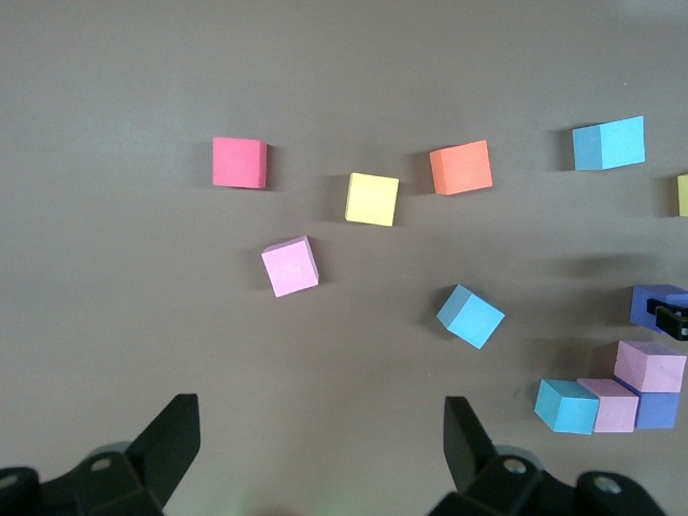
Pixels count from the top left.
> Suppose the image were accidentally flipped horizontally. Would the pale pink block seen at <290, 263> then show up to the left or right of the light blue foam cube seen at <467, 314>?
Right
> To get the light blue block seen at <564, 405> out of the picture by the shortest sideways route, do I slide it left or right?
Right
> Held up as a printed transparency and seen from its reverse side, which side of the pale pink block seen at <290, 263> would the orange block seen at <462, 169> be on, left or right?
Left
> Sweeping your gaze down the frame from its upper edge, which would you notice first, the light blue foam cube seen at <467, 314> or the light blue block seen at <564, 405>?
The light blue foam cube
> To tow the light blue block seen at <564, 405> further from the centre of the photo, which side of it should the rope be tied to, right or left?
Right
> Suppose the orange block seen at <462, 169> gets flicked horizontally so it crosses the whole picture before leaving. Does it go left or right?
Left
